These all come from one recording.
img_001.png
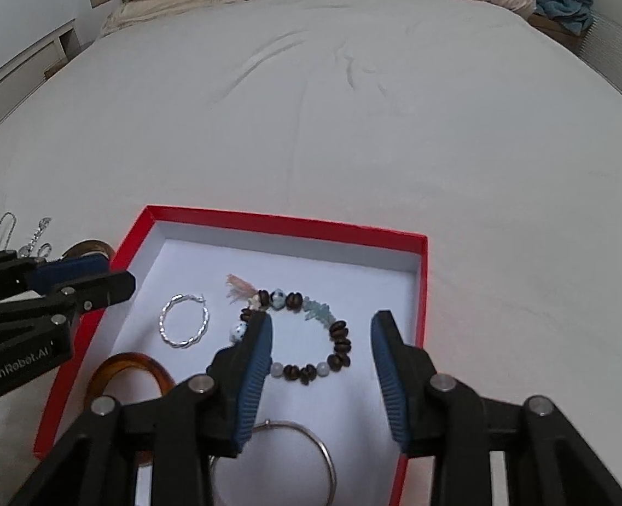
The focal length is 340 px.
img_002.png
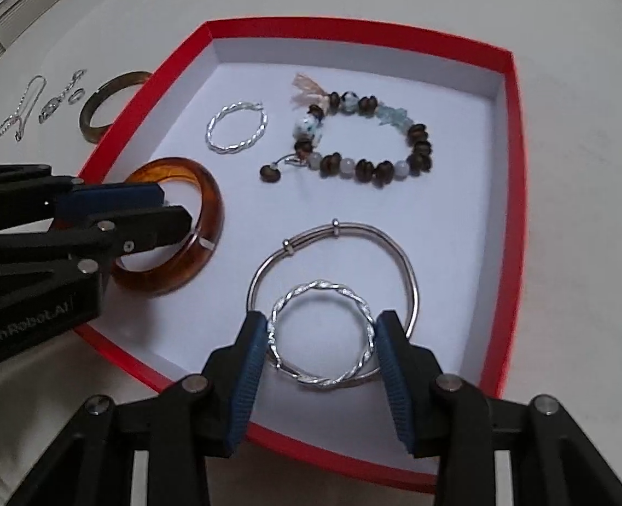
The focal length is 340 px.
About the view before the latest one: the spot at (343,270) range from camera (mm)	214
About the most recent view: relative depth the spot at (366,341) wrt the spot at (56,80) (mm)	-139
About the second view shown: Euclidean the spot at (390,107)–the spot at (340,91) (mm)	34
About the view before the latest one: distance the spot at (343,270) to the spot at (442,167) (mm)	143
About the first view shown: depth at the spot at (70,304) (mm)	123
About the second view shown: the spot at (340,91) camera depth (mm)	179
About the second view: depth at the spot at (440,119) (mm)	161
